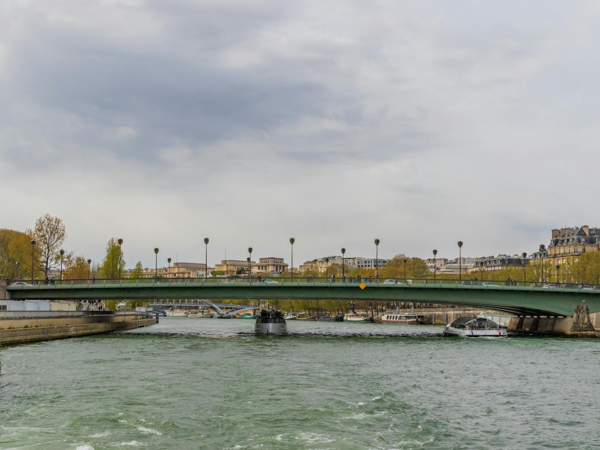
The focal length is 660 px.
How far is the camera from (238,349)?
5606cm

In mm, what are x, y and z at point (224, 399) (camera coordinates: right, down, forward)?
(-3179, 7397, 27855)

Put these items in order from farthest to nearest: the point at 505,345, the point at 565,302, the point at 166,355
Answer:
the point at 565,302
the point at 505,345
the point at 166,355

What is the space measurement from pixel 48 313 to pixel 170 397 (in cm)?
5088

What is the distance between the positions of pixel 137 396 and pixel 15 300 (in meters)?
52.5

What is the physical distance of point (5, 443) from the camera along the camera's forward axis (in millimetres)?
20037

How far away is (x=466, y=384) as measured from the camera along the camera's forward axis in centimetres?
3573

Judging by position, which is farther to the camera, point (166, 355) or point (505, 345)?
point (505, 345)

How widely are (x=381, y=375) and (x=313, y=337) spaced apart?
41.1 meters

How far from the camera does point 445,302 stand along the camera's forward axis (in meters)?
76.5

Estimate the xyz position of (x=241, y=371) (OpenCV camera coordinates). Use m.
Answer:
(-3.45, 8.57, 38.53)

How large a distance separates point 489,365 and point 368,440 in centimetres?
2682

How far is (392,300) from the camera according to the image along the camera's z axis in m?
78.6

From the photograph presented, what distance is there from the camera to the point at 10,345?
54256 mm

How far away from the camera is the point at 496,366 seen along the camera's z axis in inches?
1762

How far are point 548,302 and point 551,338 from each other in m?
4.88

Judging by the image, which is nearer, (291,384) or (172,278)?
(291,384)

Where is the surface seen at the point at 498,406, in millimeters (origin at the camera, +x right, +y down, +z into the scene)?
(8653, 7883, 28664)

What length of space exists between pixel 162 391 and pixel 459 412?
13201mm

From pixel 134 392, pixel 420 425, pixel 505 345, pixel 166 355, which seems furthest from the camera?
pixel 505 345

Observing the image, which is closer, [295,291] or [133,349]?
[133,349]

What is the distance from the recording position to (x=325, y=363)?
4425 cm

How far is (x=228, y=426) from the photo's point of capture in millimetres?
22559
